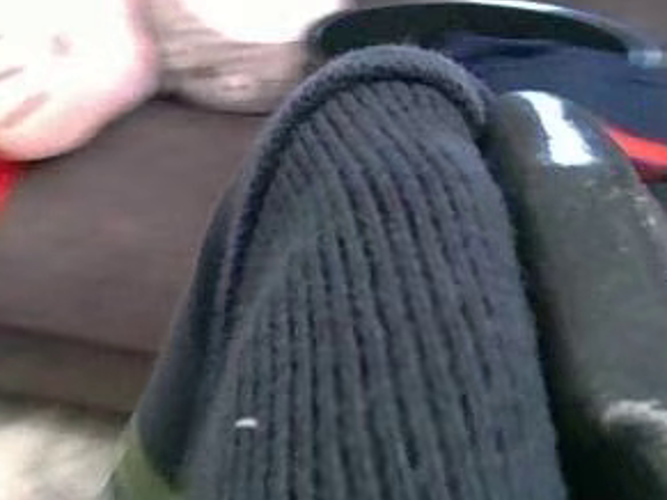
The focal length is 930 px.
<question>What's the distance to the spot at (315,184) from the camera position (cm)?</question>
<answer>7.0 centimetres</answer>
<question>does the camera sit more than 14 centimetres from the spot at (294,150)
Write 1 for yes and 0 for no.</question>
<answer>0</answer>
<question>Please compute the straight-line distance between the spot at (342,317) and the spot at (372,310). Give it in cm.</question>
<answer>0.2 centimetres</answer>
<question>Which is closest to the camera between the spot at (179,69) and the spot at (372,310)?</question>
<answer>the spot at (372,310)</answer>
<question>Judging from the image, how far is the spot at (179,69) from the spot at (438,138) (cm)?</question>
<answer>122.5 centimetres</answer>
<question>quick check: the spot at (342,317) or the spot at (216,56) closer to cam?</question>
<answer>the spot at (342,317)</answer>
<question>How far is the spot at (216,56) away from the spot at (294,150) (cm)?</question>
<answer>118.5 centimetres</answer>
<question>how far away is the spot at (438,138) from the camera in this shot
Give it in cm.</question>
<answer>7.2 centimetres</answer>
